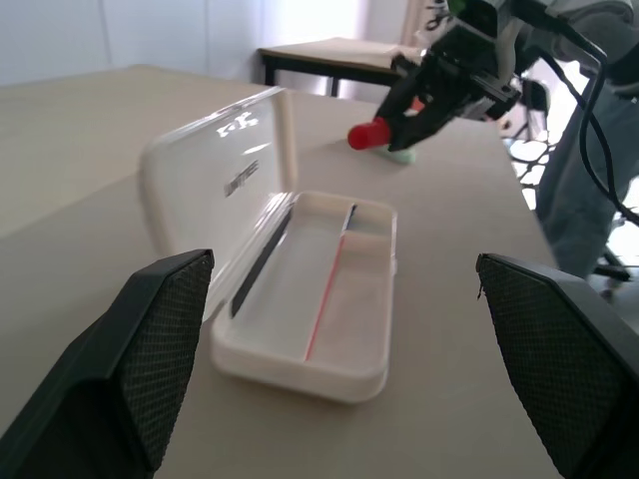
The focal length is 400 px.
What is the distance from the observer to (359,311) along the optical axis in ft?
0.828

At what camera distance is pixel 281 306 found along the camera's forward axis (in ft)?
0.829

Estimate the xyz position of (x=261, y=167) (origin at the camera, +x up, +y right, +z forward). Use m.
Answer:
(0.052, -0.041, 0.276)

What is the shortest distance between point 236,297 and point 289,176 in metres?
0.132

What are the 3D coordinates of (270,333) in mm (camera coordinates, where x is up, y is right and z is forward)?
(-54, -29, 229)

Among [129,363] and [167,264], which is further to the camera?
[167,264]

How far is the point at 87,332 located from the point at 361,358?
0.561 ft

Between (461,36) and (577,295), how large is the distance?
0.902 ft

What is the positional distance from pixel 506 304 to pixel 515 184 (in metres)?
0.492

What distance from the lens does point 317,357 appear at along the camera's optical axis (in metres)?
0.214

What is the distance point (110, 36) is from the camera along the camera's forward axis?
0.803m

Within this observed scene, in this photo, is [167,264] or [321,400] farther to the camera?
[321,400]

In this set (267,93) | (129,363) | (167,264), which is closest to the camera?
(129,363)

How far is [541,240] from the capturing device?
38.6 cm

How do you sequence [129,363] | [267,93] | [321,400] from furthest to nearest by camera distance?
[267,93] → [321,400] → [129,363]

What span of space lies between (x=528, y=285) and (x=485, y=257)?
0.85 inches

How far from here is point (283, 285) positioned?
10.69 inches

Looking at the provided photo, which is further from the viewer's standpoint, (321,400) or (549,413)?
(321,400)

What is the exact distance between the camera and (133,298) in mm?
69

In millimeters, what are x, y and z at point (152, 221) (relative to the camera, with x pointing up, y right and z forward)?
(9, -71, 165)

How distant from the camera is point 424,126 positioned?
31.4cm

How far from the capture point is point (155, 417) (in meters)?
0.067
